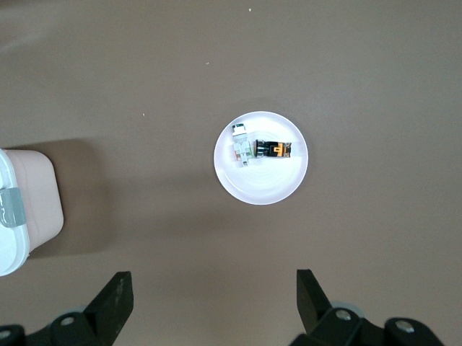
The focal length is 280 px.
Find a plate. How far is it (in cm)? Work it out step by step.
Position in the image: (270, 179)
Endpoints: (214, 157), (307, 157)
Span in the image = 307 - 214 = 93 px
Physical span ≈ 18.5 cm
Distance from the camera = focal length * physical span / span in the image = 280 * 18.5 / 93 = 55.7 cm
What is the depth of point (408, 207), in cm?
54.7
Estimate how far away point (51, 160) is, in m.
0.608
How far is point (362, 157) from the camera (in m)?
0.545
